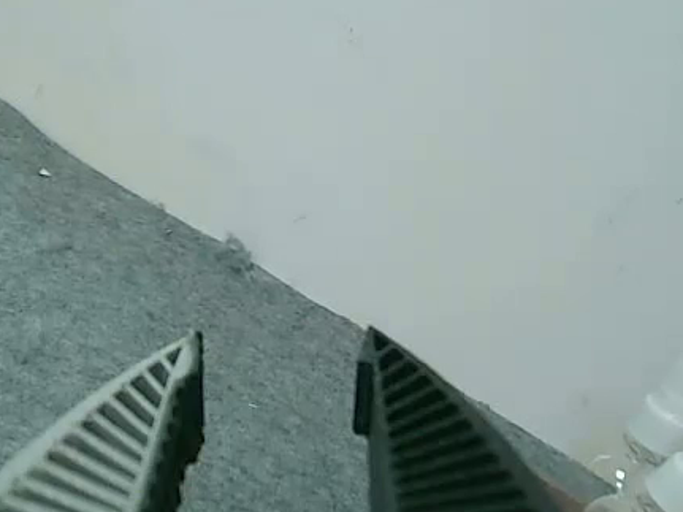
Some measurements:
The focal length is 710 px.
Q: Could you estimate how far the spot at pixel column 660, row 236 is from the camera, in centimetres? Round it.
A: 45 cm
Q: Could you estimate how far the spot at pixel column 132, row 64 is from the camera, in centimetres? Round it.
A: 52 cm
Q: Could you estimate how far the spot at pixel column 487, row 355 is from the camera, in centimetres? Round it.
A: 51 cm
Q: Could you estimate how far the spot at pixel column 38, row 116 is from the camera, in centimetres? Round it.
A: 56 cm
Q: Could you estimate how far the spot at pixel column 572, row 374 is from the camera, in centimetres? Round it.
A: 49 cm
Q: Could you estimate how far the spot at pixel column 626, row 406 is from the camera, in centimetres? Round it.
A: 49 cm
